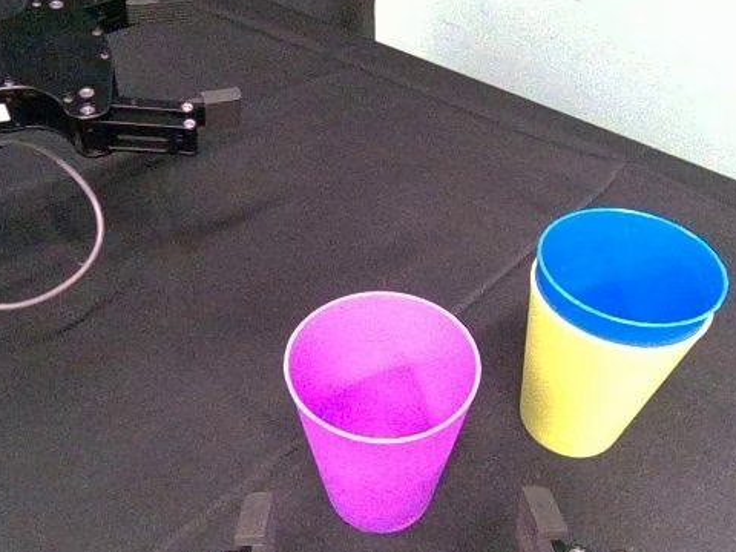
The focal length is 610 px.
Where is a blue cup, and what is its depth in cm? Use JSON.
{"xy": [623, 273], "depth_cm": 24.6}
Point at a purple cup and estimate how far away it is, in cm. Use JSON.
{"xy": [381, 365], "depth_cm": 24.0}
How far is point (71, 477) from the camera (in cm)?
25.8
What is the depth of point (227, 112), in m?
0.285
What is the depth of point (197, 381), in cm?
29.4
